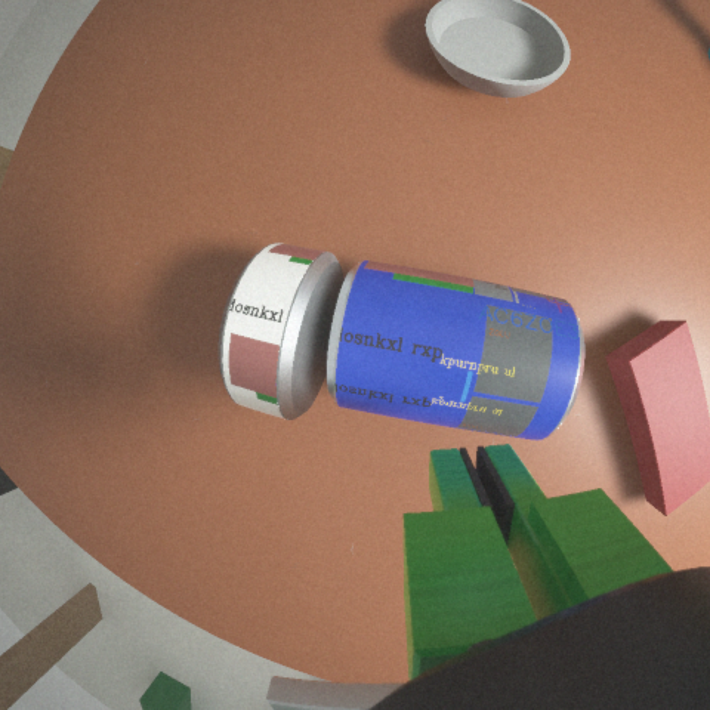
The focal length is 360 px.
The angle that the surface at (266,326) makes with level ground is 5°.
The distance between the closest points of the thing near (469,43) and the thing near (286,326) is 147 millimeters.
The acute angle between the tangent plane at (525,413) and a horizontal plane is 31°.
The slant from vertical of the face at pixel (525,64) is 90°.
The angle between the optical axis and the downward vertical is 10°.
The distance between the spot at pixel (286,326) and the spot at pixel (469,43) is 242 millimeters.
